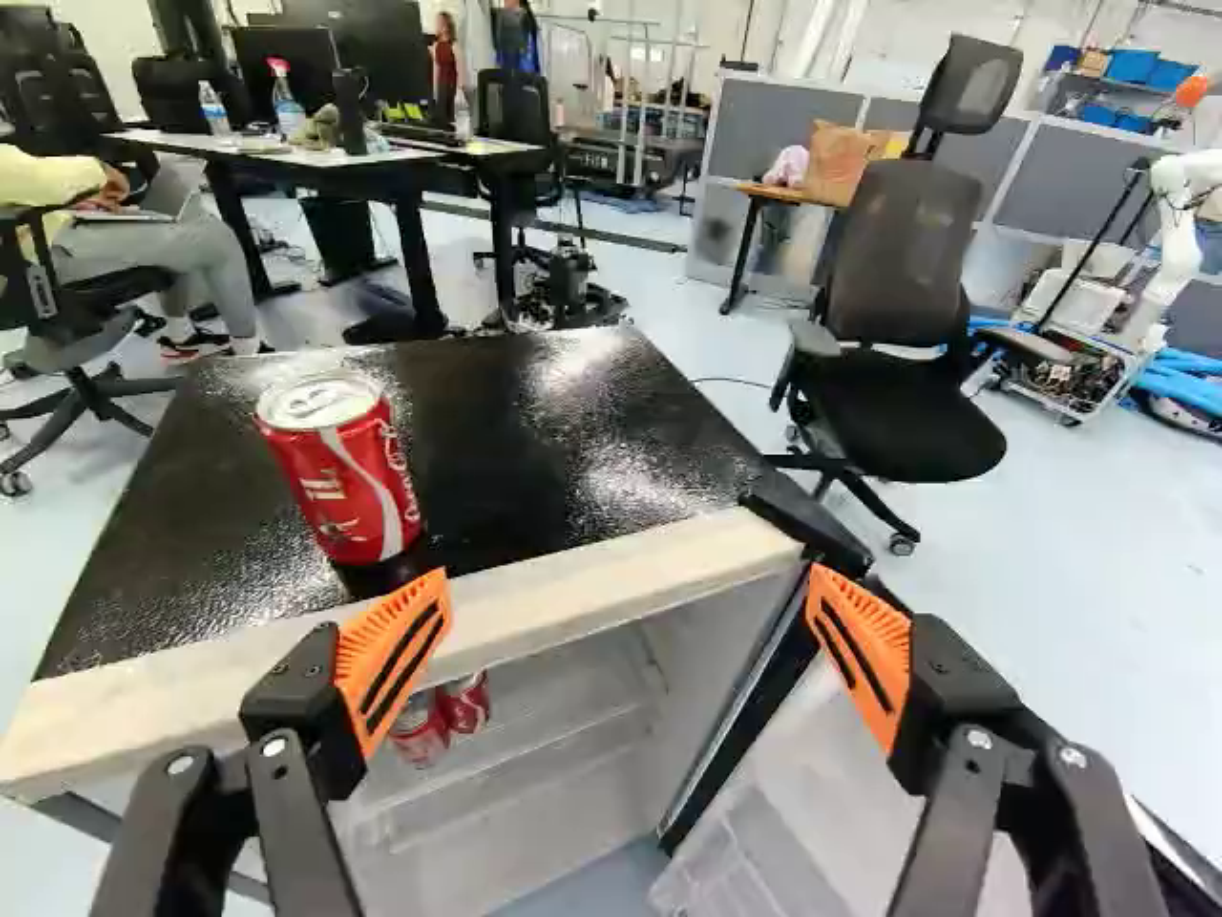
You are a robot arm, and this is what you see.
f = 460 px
Operator: From the camera, how far is the red can at [329, 425] in cm? Answer in a sentence.
Robot: The red can at [329, 425] sits about 21.5 cm away.
Operator: Length of the red can at [329, 425] in cm? Tell me briefly.
Robot: Around 10.9 cm, longest side.
